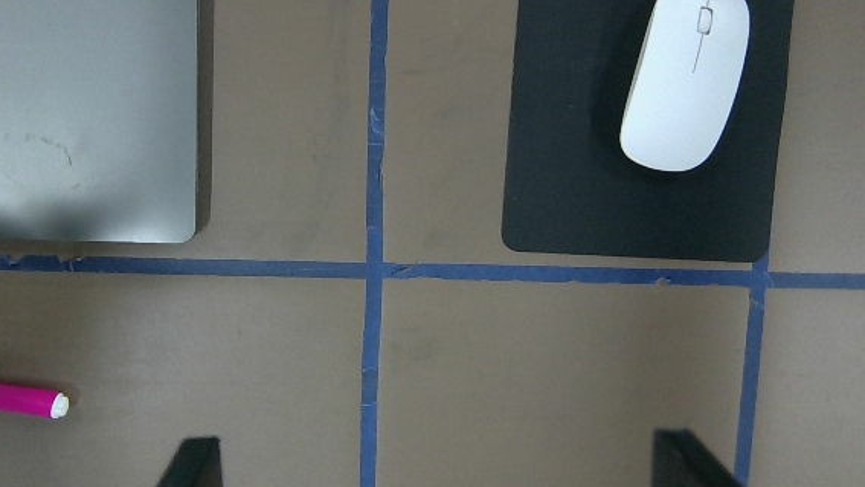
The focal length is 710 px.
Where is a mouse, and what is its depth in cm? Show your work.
Location: (697, 37)
Edge pixels: (639, 61), (737, 89)
Size in the image = sqrt((737 - 639)**2 + (89 - 61)**2) = 102 px
Actual size ~ 5.9 cm
Distance from the camera = focal length * actual size / size in the image = 710 * 5.9 / 102 = 41.1 cm
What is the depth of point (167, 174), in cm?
41.8
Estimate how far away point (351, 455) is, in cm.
44.6
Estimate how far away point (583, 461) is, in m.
0.450
